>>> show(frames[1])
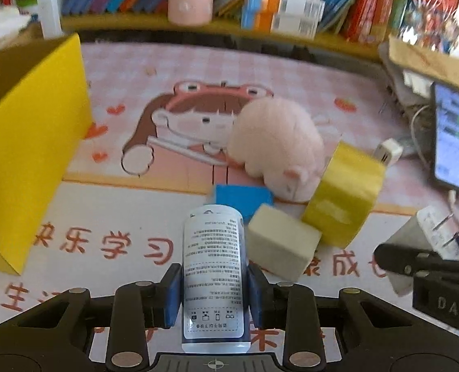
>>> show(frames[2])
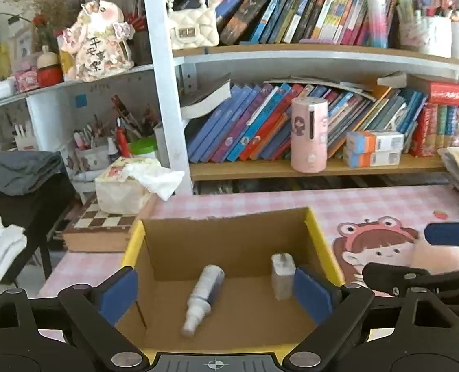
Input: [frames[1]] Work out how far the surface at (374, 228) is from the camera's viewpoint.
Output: 11.3 in
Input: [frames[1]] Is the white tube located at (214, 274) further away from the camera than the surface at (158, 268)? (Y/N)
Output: N
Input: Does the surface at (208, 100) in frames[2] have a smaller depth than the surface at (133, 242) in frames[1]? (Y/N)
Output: N
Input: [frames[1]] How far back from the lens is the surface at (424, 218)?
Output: 6.8 in
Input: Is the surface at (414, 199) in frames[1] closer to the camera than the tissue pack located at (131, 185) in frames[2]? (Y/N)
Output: Y
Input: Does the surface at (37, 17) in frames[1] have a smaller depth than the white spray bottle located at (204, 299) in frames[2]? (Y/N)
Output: N
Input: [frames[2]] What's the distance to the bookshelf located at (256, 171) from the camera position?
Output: 28.6 in
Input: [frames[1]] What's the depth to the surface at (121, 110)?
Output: 14.7 in
